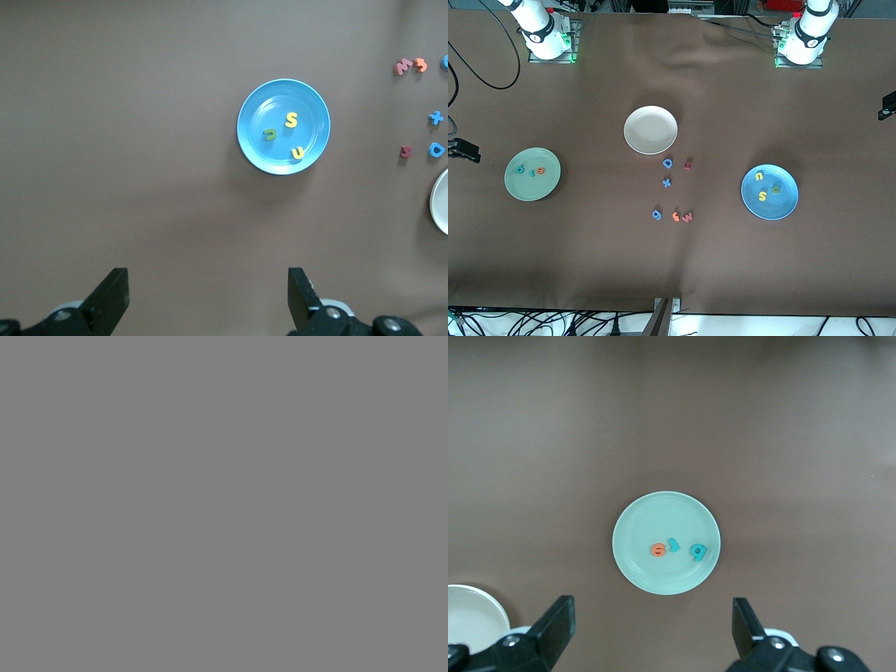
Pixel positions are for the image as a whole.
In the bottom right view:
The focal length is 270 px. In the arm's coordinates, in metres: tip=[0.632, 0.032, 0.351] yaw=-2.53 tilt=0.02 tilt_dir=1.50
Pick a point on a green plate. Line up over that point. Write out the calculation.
Green plate: at (658, 515)
Where the gripper would land: (669, 512)
Error right in the image: about -0.020 m
Error up in the image: about -0.006 m
Image right, in the arm's axes = (cos(yaw), sin(yaw)) = (cos(-2.53), sin(-2.53)) = (-0.819, -0.574)
Image up, in the arm's axes = (-sin(yaw), cos(yaw)) = (0.574, -0.819)
Move = error right * image right + error up * image up = -0.020 * (-0.819, -0.574) + (-0.006) * (0.574, -0.819) = (0.013, 0.016) m
Goal = tip + move = (0.632, 0.032) + (0.013, 0.016) = (0.645, 0.048) m
Length of the move = sqrt(0.013^2 + 0.016^2) = 0.021 m
Already lined up (within 0.02 m)? 0.021 >= 0.02, so no
